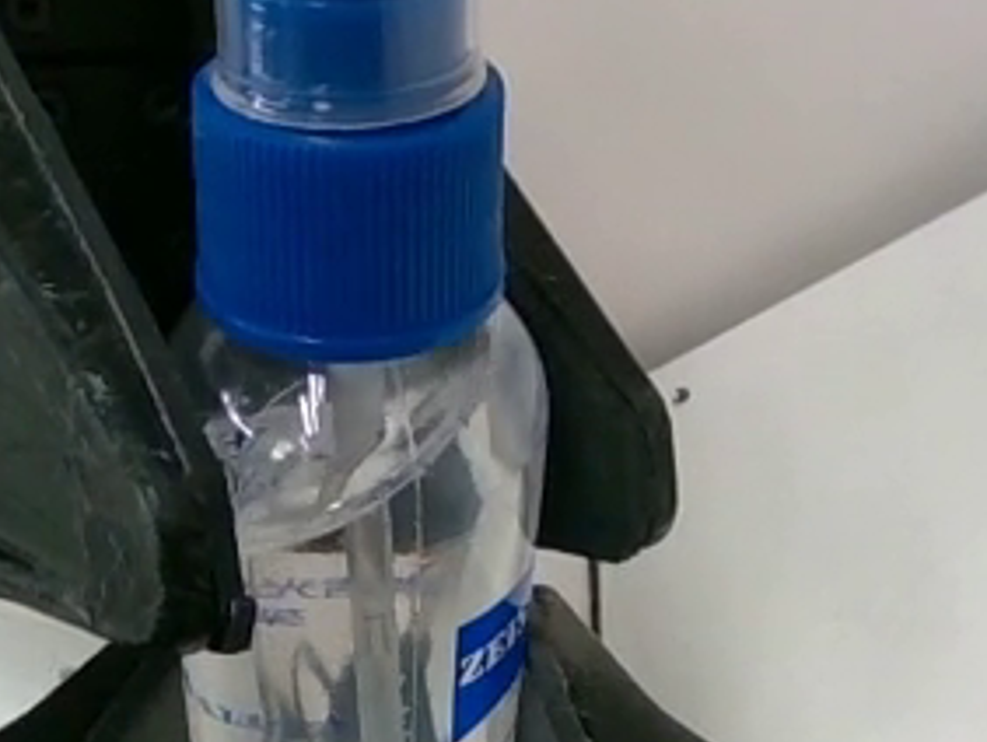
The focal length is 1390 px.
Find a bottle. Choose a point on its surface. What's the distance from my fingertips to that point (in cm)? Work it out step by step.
Where the fingertips would meet: pixel (364, 620), depth ~ 14.9 cm
Bottle: pixel (362, 362), depth ~ 9.8 cm
Ahead = object depth - fingertip depth = 9.8 - 14.9 = -5.1 cm
Right of the fingertips ~ 0.2 cm
Down from the fingertips ~ -2.5 cm
Total distance = sqrt(ahead**2 + right**2 + down**2) = sqrt((-5.1)**2 + 0.2**2 + (-2.5)**2) = 5.7 cm
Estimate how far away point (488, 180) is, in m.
0.099
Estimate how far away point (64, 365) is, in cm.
10.3
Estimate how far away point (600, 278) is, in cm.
66.4
